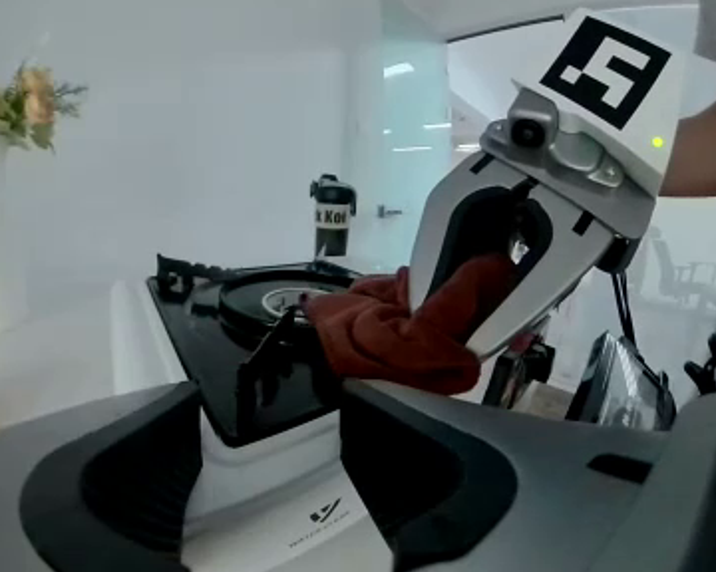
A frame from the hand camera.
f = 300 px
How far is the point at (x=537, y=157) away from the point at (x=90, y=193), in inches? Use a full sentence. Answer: The vector from the point at (x=537, y=157) to the point at (x=90, y=193) has a length of 42.7 inches.
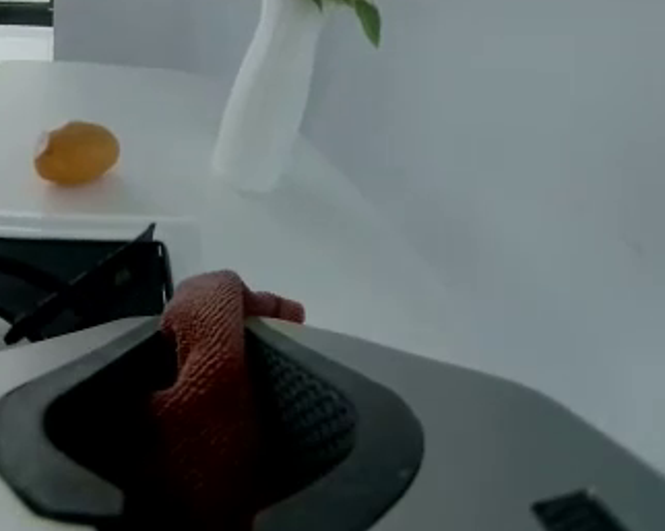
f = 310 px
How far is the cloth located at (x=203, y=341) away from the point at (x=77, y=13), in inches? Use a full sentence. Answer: The vector from the cloth located at (x=203, y=341) to the point at (x=77, y=13) has a length of 47.9 inches.
